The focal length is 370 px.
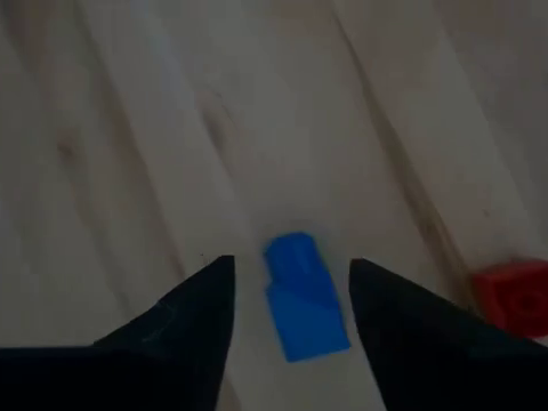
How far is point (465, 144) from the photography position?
0.646 feet

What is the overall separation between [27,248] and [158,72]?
0.443ft

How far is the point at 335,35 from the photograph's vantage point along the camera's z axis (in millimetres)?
205

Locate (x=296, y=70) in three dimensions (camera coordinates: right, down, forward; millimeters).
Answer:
(12, -75, 207)

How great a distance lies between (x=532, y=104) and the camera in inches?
7.61

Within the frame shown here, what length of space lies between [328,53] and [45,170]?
0.600ft

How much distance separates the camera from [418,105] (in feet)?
0.655

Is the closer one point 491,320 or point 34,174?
point 491,320

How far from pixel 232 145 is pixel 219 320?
14.2cm

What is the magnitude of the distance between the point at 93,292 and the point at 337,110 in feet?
0.584

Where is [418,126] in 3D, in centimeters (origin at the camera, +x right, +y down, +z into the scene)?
(7.6, -4.2, 20.0)

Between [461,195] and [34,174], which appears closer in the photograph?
[461,195]

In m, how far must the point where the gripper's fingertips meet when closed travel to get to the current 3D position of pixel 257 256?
0.101

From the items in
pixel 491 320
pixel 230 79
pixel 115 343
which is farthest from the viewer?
pixel 230 79

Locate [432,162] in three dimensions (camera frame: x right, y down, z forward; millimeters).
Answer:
(83, -23, 199)

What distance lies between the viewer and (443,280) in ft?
0.647

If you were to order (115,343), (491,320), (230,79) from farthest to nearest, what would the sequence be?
(230,79) → (491,320) → (115,343)

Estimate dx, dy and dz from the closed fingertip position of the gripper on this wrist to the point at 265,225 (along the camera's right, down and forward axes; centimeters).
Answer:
(-1.2, -0.8, 9.9)

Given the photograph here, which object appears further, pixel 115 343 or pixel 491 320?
pixel 491 320

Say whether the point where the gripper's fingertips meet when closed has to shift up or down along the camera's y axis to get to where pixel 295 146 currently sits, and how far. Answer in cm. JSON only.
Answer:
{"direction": "up", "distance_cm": 5.2}

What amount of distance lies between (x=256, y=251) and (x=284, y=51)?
0.113 metres

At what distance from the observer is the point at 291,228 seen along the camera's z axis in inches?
8.12

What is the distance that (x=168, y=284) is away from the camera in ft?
0.701

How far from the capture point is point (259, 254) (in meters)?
0.208

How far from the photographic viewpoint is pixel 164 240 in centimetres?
21.4

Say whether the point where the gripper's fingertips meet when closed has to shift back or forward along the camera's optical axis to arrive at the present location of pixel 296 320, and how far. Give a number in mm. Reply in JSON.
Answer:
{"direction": "forward", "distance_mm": 61}

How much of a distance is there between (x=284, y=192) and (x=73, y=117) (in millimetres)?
137
